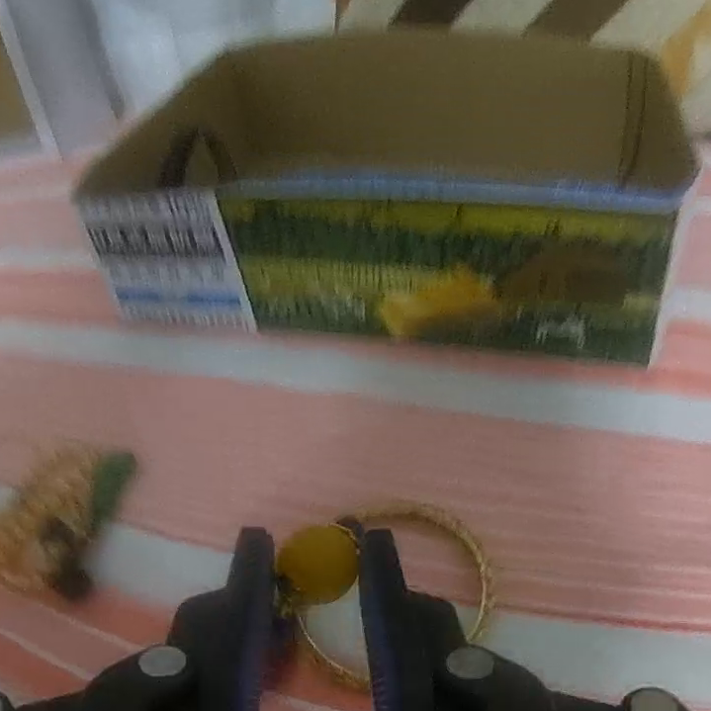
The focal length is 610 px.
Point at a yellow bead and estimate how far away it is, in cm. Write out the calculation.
Location: (320, 554)
Edges: (316, 525), (316, 604)
Size in the image = 604 − 525 = 79 px
Real size ≈ 1.6 cm
Depth = focal length × real size / size in the image = 610 × 1.6 / 79 = 12.4 cm
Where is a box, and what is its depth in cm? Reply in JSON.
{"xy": [398, 183], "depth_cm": 21.1}
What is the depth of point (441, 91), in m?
0.36
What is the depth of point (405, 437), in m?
0.23
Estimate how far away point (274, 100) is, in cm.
39.9
